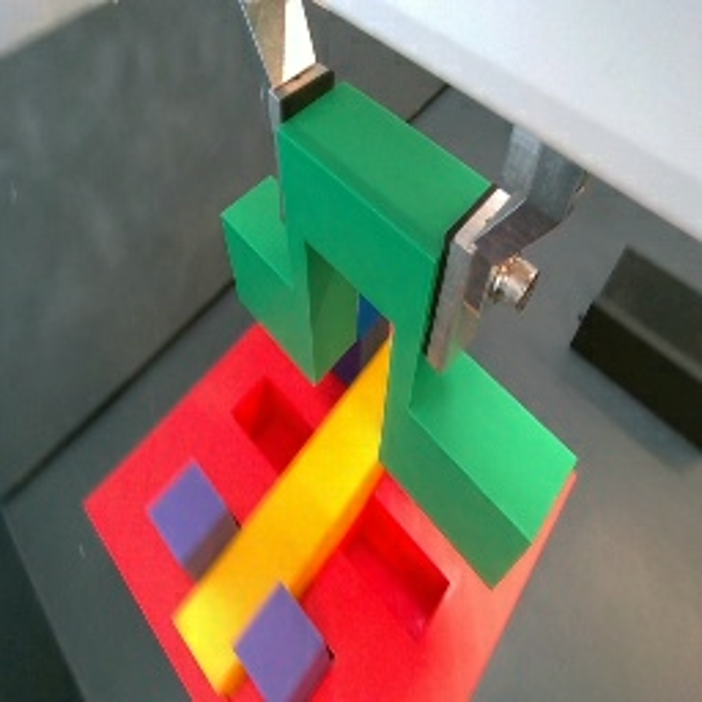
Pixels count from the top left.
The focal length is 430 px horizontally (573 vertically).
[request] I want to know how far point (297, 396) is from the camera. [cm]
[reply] 31 centimeters
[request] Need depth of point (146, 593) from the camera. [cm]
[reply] 25 centimeters
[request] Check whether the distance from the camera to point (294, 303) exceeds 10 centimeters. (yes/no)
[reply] yes
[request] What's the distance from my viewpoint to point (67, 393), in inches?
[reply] 14 inches
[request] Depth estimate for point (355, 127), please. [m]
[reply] 0.15 meters
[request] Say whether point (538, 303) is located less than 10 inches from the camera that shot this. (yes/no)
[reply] no
